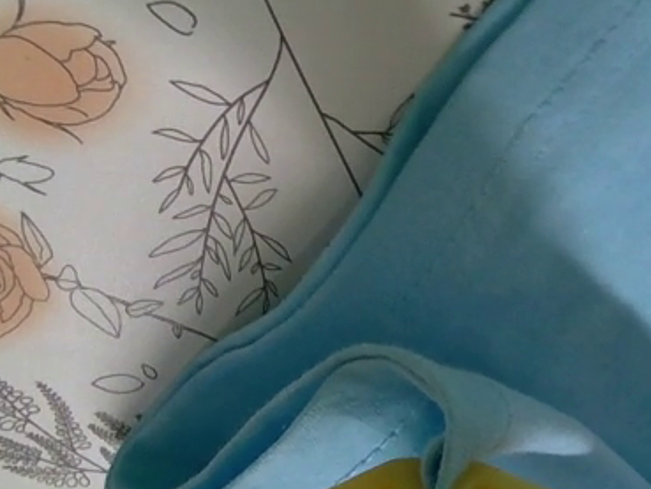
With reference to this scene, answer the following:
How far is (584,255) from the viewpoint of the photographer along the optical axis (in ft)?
0.438

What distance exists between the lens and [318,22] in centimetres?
10.8

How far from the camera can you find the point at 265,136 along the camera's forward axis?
11.6 centimetres

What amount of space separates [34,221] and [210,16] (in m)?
0.045

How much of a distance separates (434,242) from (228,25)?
0.052 metres

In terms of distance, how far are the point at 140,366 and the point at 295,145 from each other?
5.3cm

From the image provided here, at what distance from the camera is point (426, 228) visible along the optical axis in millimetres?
125

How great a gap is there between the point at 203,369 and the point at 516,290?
0.063m

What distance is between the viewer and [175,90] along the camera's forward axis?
11.1 cm

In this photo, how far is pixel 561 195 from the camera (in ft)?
0.413

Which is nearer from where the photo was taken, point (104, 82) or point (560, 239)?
point (104, 82)

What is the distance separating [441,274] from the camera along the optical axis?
0.131m

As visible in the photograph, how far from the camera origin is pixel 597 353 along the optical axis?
5.80 inches

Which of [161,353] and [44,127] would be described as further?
[161,353]

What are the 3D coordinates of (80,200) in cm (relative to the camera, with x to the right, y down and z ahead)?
(-4.0, -0.7, 11.9)

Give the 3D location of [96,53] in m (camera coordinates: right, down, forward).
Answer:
(-0.034, -0.028, 0.107)

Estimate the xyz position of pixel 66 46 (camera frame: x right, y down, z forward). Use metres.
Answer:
(-0.038, -0.029, 0.106)

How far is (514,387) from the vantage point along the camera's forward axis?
14.9 cm

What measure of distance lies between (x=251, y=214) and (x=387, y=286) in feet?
0.093
